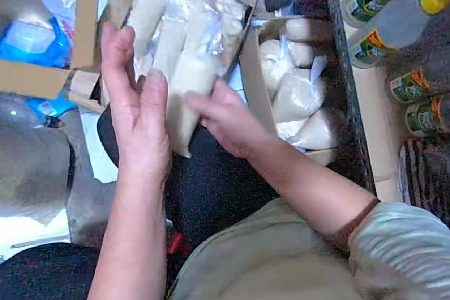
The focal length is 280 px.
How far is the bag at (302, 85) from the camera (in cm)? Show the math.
Opposite edges: (326, 56), (276, 122)
Real size ≈ 20.6 cm
Apparent size = √((326 − 276)² + (122 − 56)²) = 83 px
Distance from the camera = focal length × real size / apparent size = 280 × 20.6 / 83 = 69.5 cm
